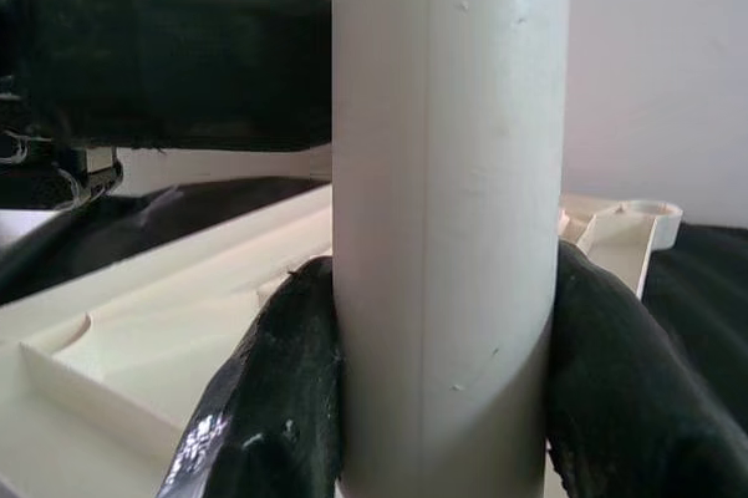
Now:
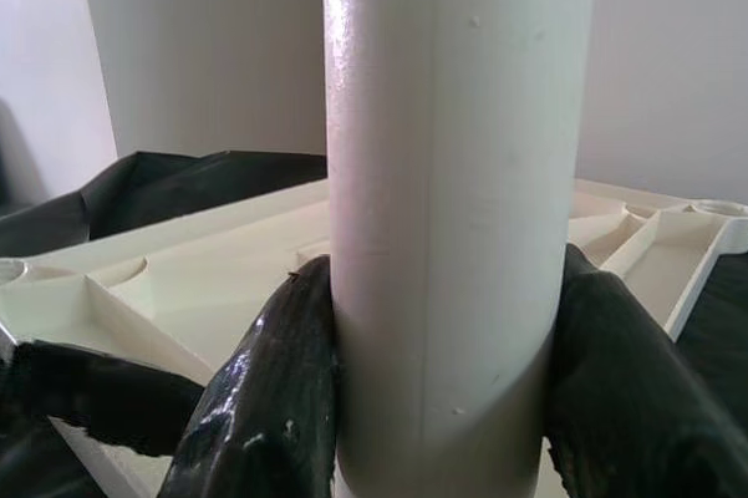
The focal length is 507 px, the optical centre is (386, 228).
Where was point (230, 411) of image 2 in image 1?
on the gripper
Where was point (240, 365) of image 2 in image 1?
on the gripper
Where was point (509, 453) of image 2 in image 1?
on the gripper
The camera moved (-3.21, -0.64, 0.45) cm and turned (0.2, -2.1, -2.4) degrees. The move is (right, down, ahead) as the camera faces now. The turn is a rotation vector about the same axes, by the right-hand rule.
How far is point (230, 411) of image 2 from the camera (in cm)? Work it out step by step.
In image 1: it moves with the camera, so can't triangulate
Depth ≈ 5.8 cm
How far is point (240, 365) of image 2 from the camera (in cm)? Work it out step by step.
In image 1: it moves with the camera, so can't triangulate
Depth ≈ 6.3 cm
